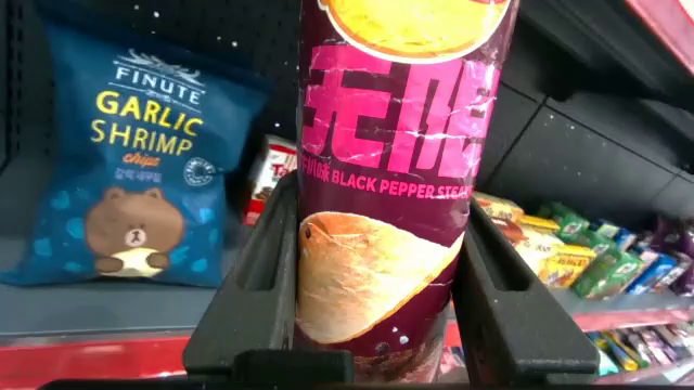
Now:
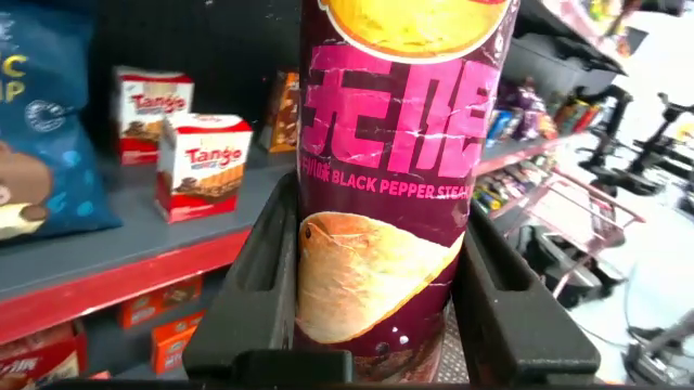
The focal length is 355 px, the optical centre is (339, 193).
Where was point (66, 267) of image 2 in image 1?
[163, 321]
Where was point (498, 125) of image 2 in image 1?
[653, 270]
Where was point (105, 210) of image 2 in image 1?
[216, 270]
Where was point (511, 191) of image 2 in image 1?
[654, 352]
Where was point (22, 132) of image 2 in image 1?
[177, 183]
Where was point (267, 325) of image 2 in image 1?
on the gripper
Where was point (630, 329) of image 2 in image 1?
out of view
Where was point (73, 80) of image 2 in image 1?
[231, 146]
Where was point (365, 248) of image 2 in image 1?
moved
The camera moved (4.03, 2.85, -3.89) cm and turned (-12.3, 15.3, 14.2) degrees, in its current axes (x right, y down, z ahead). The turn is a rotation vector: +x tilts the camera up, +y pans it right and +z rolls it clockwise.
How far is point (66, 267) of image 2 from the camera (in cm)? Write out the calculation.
Match in image 1: (163, 321)
Lens distortion: small
Without the rotation = (163, 321) rotated by (12.3, -15.3, -14.2) degrees = (78, 309)
Disparity in y = 309 - 267 = 42 px
Pixels from centre = 309 - 193 = 116 px
Depth = (focal length * move down - pixels from centre * move ahead) / disparity = (355 * 2.85 - 116 * (-3.89)) / 42 = (1011.75 - (-451.24)) / 42 = 1462.99 / 42 = 34.8 cm
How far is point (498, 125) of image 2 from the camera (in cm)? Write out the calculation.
Match in image 1: (653, 270)
Lens distortion: too large to triangulate
Depth ≈ 112.8 cm
